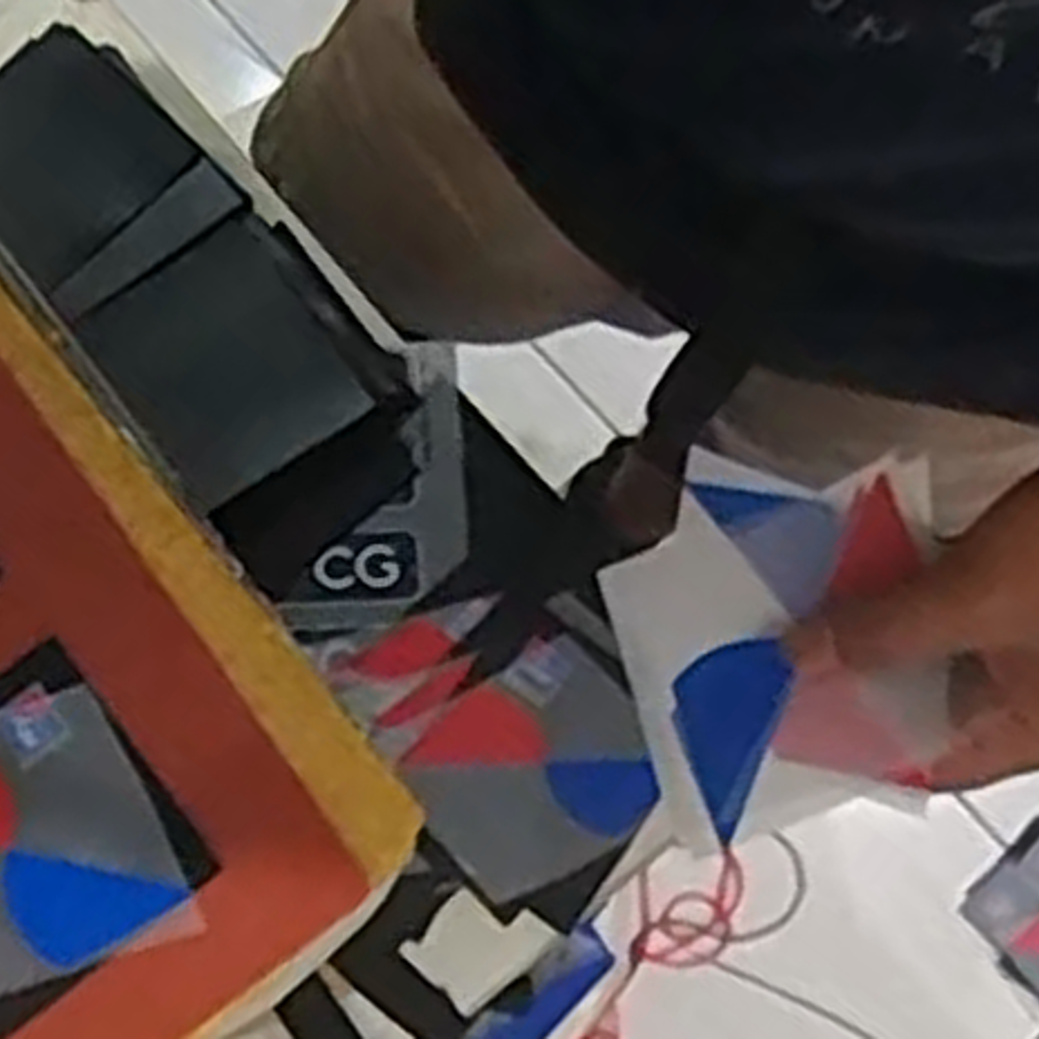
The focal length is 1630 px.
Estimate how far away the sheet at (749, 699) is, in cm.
49.1
